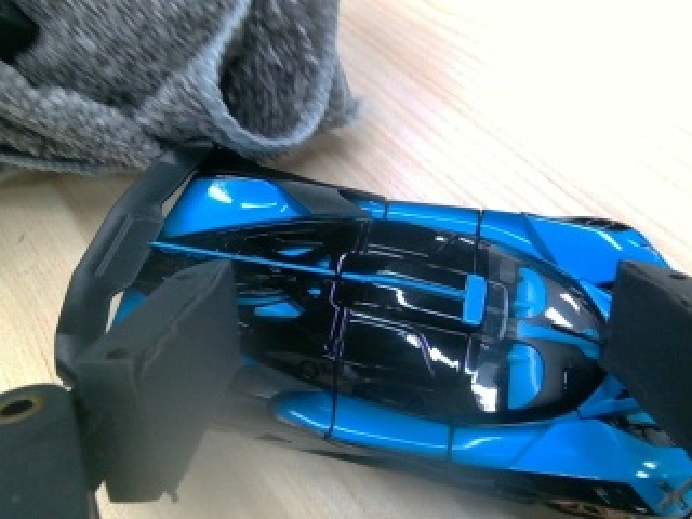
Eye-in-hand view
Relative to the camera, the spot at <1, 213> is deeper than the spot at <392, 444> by 7.3 cm.
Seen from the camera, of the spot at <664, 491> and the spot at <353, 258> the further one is the spot at <353, 258>.
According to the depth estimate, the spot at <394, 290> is 9.8 cm from the camera.
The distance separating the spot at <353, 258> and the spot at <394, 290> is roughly 1.2 cm.
